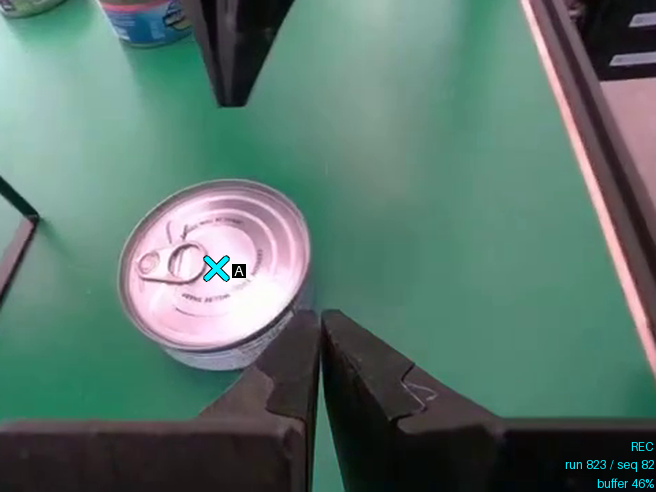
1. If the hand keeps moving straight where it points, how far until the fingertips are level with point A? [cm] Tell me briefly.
About 7.9 centimetres along the axis.
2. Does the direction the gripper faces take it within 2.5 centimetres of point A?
No
